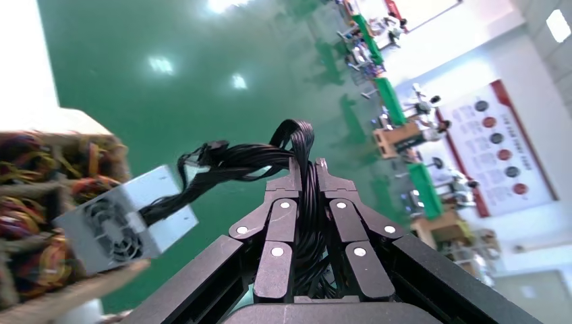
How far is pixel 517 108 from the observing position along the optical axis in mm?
3804

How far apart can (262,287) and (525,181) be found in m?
4.905

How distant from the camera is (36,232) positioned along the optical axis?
0.435m

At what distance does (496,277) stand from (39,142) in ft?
16.889

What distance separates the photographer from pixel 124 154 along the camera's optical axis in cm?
56.8

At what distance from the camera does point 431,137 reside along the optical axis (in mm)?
3907

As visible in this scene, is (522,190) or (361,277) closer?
(361,277)

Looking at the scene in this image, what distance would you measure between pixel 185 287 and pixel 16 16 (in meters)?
0.920

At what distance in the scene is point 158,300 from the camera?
2.86 inches

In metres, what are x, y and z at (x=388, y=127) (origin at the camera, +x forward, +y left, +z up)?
(4.051, -1.392, 0.524)

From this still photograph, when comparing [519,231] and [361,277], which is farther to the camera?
[519,231]

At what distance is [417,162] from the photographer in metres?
3.829

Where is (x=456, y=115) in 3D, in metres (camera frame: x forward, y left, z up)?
(4.104, -2.365, 0.704)

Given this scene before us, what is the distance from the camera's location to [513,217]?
12.866 ft

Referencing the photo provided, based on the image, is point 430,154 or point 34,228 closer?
point 34,228

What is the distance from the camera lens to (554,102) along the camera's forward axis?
3.633 metres

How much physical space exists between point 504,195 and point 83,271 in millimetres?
4776
